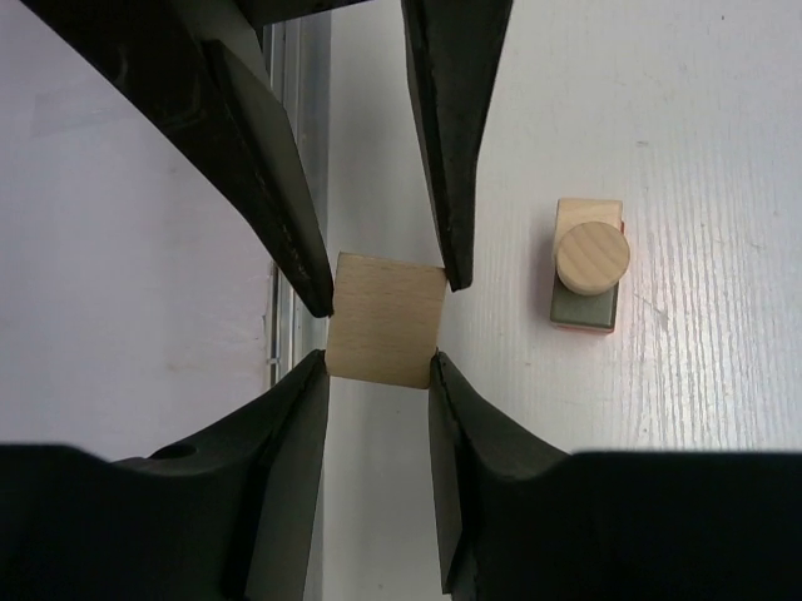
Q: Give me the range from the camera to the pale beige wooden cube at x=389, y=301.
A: It's 13.4 centimetres away.
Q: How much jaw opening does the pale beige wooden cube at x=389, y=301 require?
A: I'd say 2.8 centimetres.
